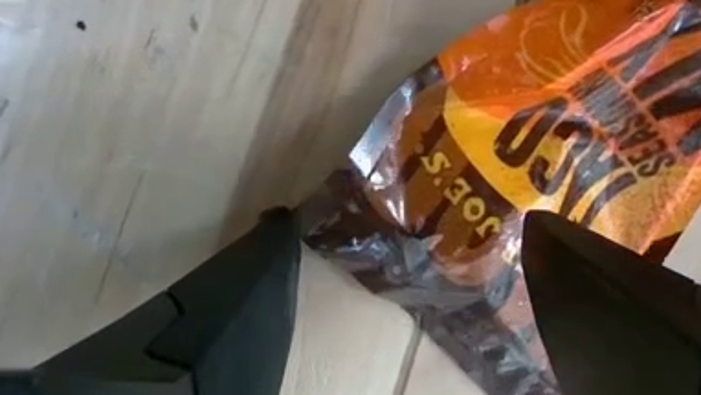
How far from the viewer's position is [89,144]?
0.273 feet

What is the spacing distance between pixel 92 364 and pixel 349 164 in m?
0.044

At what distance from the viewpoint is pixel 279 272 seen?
8.8cm

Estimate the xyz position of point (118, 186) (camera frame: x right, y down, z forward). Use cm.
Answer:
(-3.3, -0.2, 8.5)

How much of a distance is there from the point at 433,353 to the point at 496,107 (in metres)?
0.045

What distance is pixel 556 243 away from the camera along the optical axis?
0.094m

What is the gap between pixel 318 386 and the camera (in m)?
0.102

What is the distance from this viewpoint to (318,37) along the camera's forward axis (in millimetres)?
94

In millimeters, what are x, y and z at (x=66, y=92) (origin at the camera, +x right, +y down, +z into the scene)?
(-39, -14, 81)

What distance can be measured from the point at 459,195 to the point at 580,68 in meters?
0.028

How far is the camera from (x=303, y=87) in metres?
0.094

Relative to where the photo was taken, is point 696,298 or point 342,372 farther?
point 342,372

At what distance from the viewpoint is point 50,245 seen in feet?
0.267

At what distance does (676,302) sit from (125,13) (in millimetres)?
82

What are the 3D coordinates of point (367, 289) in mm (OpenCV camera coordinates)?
(3, 15, 98)

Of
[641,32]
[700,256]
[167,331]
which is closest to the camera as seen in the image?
[167,331]

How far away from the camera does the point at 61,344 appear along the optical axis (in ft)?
0.276

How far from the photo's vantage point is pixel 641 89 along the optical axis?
0.092 metres

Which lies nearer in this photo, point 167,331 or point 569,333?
point 167,331

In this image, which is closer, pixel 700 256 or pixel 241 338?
pixel 241 338

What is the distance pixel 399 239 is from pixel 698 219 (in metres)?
0.084

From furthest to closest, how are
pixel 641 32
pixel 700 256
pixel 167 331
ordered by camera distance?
pixel 700 256, pixel 641 32, pixel 167 331
